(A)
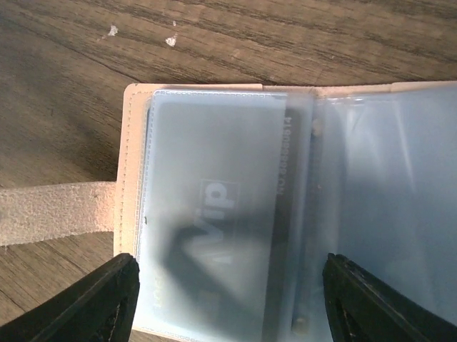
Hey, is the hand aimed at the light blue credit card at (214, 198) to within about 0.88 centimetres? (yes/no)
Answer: no
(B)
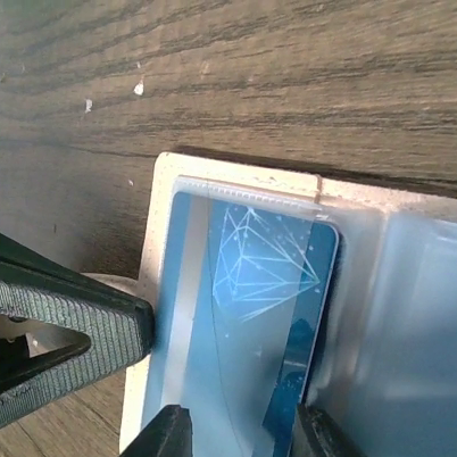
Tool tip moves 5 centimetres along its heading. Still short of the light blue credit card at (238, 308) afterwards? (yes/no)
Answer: no
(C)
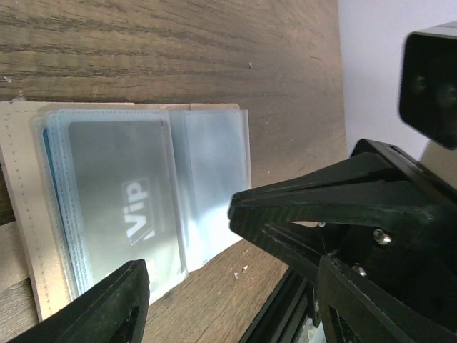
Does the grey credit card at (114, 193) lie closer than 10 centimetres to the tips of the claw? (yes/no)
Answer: yes
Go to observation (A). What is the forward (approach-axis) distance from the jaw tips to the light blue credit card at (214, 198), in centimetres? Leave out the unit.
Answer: 1.7
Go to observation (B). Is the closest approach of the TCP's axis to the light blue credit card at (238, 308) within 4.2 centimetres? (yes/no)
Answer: yes
